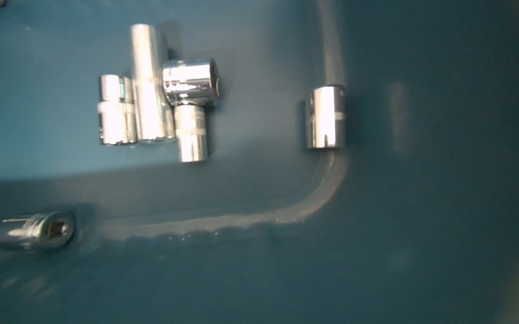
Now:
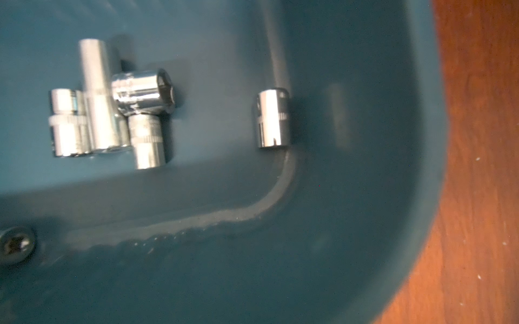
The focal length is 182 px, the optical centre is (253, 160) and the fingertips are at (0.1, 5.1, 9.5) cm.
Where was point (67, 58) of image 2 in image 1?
[113, 44]
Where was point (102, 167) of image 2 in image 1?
[143, 157]
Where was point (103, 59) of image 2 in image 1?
[153, 46]
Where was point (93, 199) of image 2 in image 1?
[134, 187]
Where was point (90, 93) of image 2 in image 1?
[140, 80]
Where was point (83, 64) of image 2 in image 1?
[135, 50]
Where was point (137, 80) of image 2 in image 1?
[189, 68]
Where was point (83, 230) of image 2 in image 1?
[121, 219]
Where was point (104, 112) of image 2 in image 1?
[152, 100]
